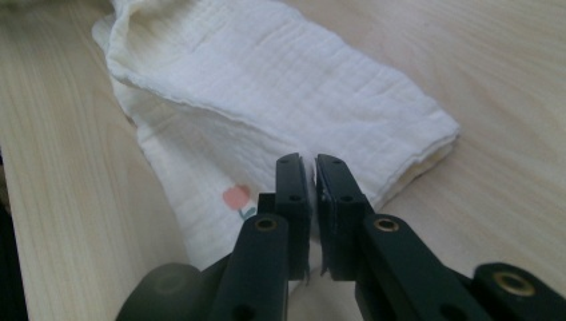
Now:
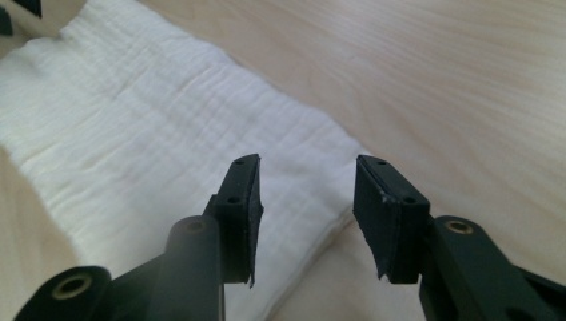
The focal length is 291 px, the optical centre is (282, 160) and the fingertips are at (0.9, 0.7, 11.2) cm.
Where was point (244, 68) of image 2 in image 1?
[321, 26]
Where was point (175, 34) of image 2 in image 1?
out of view
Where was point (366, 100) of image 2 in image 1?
[441, 66]
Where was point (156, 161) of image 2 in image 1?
[234, 106]
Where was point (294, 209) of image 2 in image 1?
[372, 146]
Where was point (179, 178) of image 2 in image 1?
[256, 121]
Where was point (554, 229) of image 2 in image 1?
out of view
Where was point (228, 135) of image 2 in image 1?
[305, 85]
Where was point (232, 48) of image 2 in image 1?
[307, 10]
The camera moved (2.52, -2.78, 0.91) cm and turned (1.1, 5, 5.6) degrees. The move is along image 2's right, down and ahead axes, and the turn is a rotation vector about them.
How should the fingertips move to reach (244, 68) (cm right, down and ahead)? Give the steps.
Match in image 1: (321, 26)
Lens distortion: small
Without the rotation = (321, 26) rotated by (-1.1, -5, -5.6) degrees = (282, 32)
Disparity in x = 282 − 244 = 38 px
Pixels from centre = 282 − 282 = 0 px
Depth = (focal length × move right − pixels from centre × move ahead) / disparity = (291 × 2.52 − 0 × 0.91) / 38 = (733.32 − 0) / 38 = 733.32 / 38 = 19.3 cm
Right of the camera = (x − centre x) × depth / focal length = (244 − 282) × 19.3 / 291 = -2.5 cm
Down from the camera = (y − centre y) × depth / focal length = (68 − 160) × 19.3 / 291 = -6.1 cm
From the fingertips = (right, down, depth) − fingertips = (-2.5, -6.1, 19.3) − (0.9, 0.7, 11.2) = (-3.4, -6.8, 8.1) cm
Between the fingers? no
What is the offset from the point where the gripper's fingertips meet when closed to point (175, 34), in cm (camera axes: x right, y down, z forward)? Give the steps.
Match in image 1: out of view, so can't triangulate
Estimated depth ≈ 23.1 cm
Right of the camera = (x − centre x) × depth / focal length = (175 − 282) × 23.1 / 291 = -8.5 cm
Down from the camera = (y − centre y) × depth / focal length = (34 − 160) × 23.1 / 291 = -10.0 cm
From the fingertips = (right, down, depth) − fingertips = (-8.5, -10.0, 23.1) − (0.9, 0.7, 11.2) = (-9.4, -10.7, 11.9) cm
Between the fingers? no
